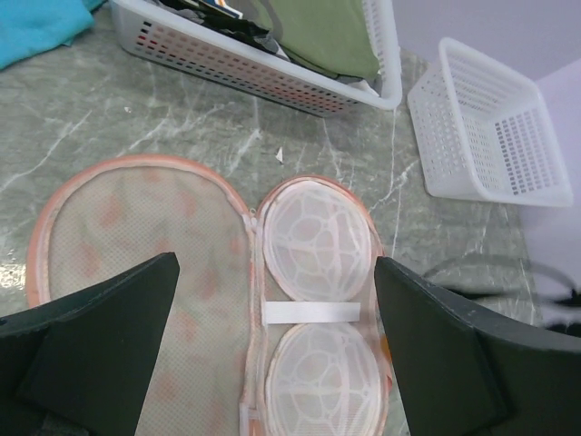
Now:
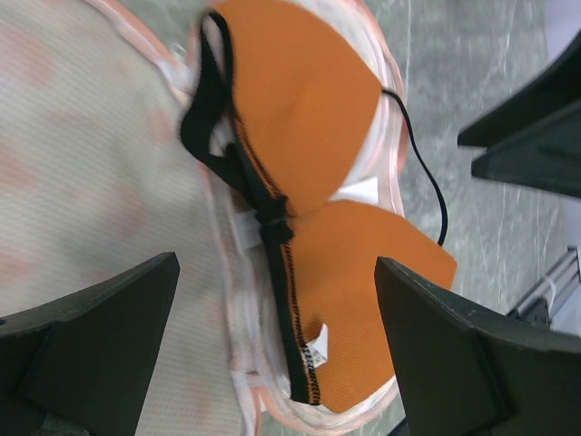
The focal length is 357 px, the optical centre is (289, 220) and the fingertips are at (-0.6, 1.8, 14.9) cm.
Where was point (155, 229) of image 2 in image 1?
[218, 299]
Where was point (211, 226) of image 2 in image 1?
[249, 305]
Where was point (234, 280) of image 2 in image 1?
[255, 342]
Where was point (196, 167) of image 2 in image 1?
[248, 270]
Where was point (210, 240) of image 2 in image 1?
[247, 313]
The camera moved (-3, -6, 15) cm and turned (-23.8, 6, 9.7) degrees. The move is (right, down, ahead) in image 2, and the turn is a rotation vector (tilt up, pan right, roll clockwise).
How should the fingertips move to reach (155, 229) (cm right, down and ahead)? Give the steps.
Match in image 1: (218, 299)
Lens distortion: small
With the camera's turn undone = (218, 299) rotated by (23.8, -6, -9.7) degrees = (181, 164)
Shift in y = 164 - 229 = -65 px
Pixels from centre = 164 - 220 = -56 px
Depth = (focal length * move down - pixels from centre * move ahead) / shift = (357 * (-6) - (-56) * 15) / (-65) = (-2142 - (-840)) / (-65) = -1302 / (-65) = 20.0 cm
Right of the camera = (x - centre x) * depth / focal length = (155 - 289) * 20.0 / 357 = -7.5 cm
Down from the camera = (y - centre y) * depth / focal length = (229 - 220) * 20.0 / 357 = 0.5 cm
From the fingertips = (right, down, depth) - fingertips = (-7.5, 0.5, 20.0) - (-0.6, 1.8, 14.9) = (-6.9, -1.3, 5.1) cm
Between the fingers? no
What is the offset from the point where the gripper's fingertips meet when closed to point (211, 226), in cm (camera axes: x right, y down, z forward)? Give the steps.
Match in image 1: (249, 305)
Lens distortion: small
With the camera's turn undone = (249, 305) rotated by (23.8, -6, -9.7) degrees = (213, 164)
Shift in y = 164 - 226 = -62 px
Pixels from centre = 164 - 220 = -56 px
Depth = (focal length * move down - pixels from centre * move ahead) / shift = (357 * (-6) - (-56) * 15) / (-62) = (-2142 - (-840)) / (-62) = -1302 / (-62) = 21.0 cm
Right of the camera = (x - centre x) * depth / focal length = (211 - 289) * 21.0 / 357 = -4.6 cm
Down from the camera = (y - centre y) * depth / focal length = (226 - 220) * 21.0 / 357 = 0.4 cm
From the fingertips = (right, down, depth) - fingertips = (-4.6, 0.4, 21.0) - (-0.6, 1.8, 14.9) = (-4.0, -1.4, 6.1) cm
Between the fingers? no
